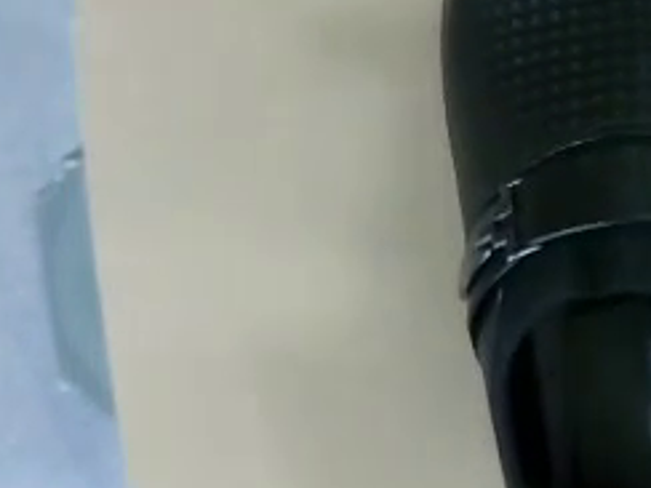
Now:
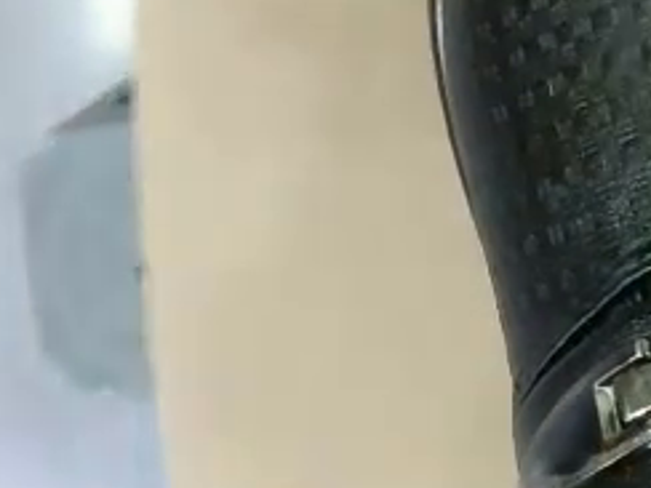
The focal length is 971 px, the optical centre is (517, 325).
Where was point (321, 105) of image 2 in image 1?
[261, 114]
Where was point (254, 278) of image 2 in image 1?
[203, 292]
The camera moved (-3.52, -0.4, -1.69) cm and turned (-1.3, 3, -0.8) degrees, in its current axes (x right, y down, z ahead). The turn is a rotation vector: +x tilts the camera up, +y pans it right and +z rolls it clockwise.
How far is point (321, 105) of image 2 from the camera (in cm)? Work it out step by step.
In image 1: (261, 114)
Lens distortion: too large to triangulate
Depth ~ 33.4 cm
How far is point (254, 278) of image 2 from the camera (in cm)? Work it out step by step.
In image 1: (203, 292)
Lens distortion: too large to triangulate
Depth ~ 35.5 cm
